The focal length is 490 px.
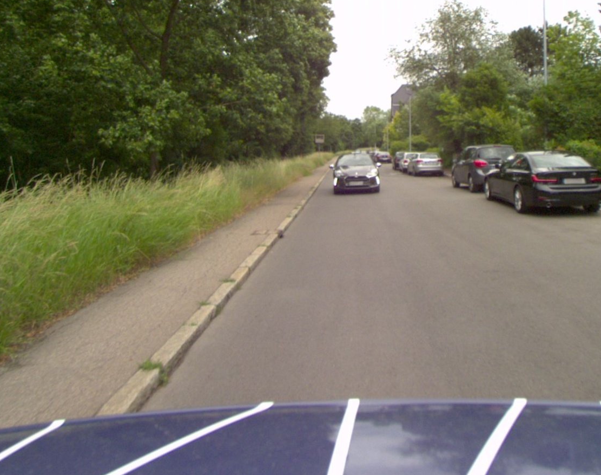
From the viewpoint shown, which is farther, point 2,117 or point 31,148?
point 31,148

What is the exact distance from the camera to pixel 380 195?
17.3 m

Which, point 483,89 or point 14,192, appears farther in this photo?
point 483,89

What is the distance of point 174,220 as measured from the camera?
7.10 meters

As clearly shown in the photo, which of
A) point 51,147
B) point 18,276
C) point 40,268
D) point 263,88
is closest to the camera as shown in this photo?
point 18,276

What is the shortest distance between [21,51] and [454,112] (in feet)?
76.6

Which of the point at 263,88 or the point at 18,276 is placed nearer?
the point at 18,276

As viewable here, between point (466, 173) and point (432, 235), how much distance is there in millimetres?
7987

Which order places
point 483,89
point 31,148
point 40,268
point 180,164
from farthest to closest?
point 180,164 → point 483,89 → point 31,148 → point 40,268

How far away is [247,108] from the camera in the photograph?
1424 cm

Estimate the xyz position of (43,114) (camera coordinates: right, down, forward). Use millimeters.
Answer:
(-8618, -4268, 17387)

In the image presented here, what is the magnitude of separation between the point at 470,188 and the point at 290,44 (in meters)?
7.80

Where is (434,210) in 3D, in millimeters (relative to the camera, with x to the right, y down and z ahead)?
(3607, -713, 12812)

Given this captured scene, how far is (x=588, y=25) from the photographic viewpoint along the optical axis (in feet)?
52.4

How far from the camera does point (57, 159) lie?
2150 cm

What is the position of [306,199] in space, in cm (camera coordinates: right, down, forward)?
(28, -127, 1621)

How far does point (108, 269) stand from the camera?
20.0 ft

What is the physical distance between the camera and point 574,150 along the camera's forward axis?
573 inches

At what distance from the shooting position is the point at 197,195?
10094 mm

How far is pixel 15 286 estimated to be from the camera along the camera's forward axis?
4308mm

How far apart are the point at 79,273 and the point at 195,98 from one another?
10.5 metres

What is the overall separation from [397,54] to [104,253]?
3418 cm

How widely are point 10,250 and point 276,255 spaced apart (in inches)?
166
